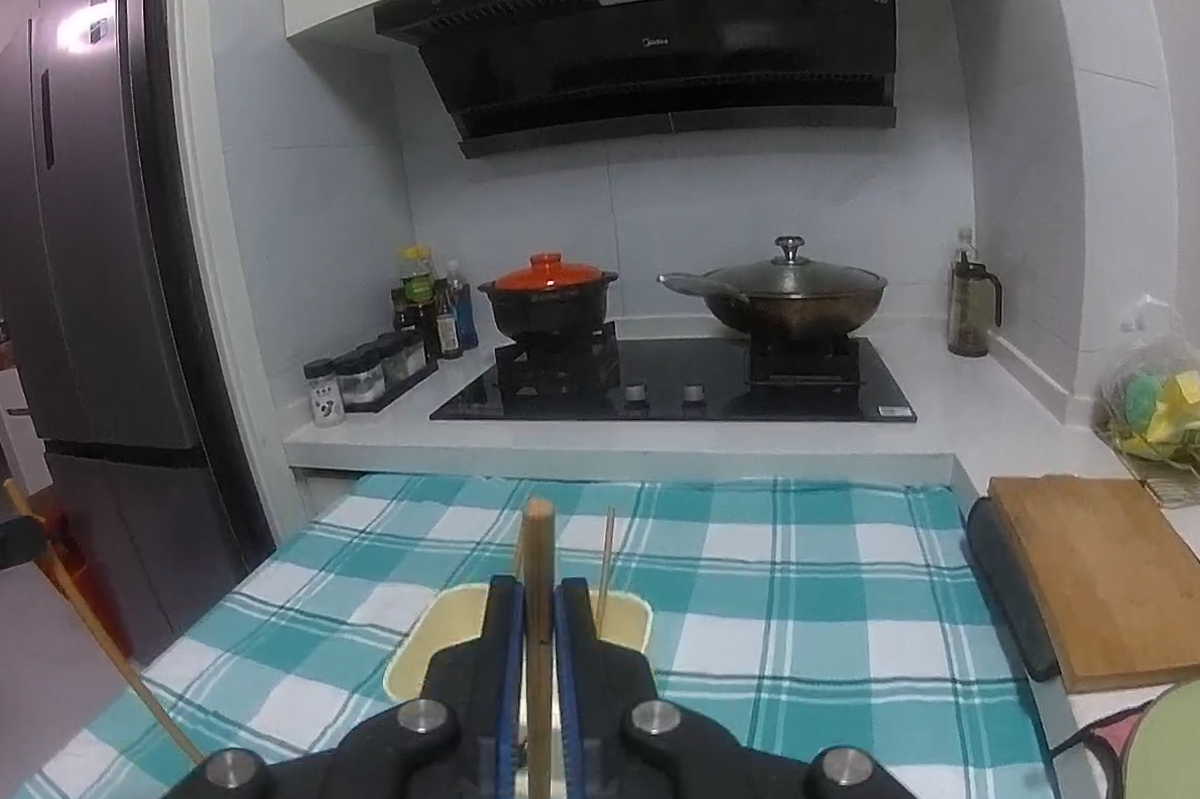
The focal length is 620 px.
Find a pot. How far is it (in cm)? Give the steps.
Pixel: (553, 297)
Edge pixels: (490, 302), (606, 290)
Apparent size = √((606 - 490)² + (302 - 290)²) = 117 px
Actual size ≈ 20.0 cm
Depth = focal length · actual size / apparent size = 620 · 20.0 / 117 = 106.0 cm
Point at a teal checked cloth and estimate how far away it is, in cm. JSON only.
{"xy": [822, 616], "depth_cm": 52.2}
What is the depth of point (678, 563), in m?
0.64
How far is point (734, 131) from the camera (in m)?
1.09
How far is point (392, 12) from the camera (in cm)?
85.4
